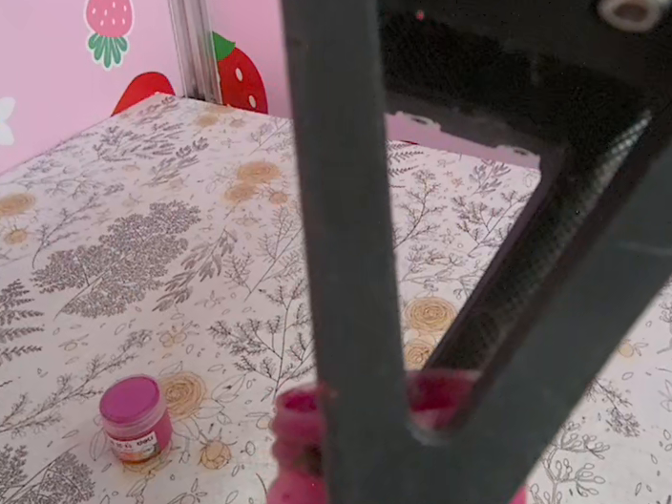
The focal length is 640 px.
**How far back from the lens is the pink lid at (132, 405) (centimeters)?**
about 37 centimeters

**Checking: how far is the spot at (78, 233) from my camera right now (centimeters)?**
about 57 centimeters

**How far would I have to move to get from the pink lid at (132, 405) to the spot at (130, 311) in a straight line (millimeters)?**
about 127 millimeters

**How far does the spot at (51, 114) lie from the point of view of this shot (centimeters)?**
about 69 centimeters

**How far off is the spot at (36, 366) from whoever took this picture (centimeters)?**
about 45 centimeters

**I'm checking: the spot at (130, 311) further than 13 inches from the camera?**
yes

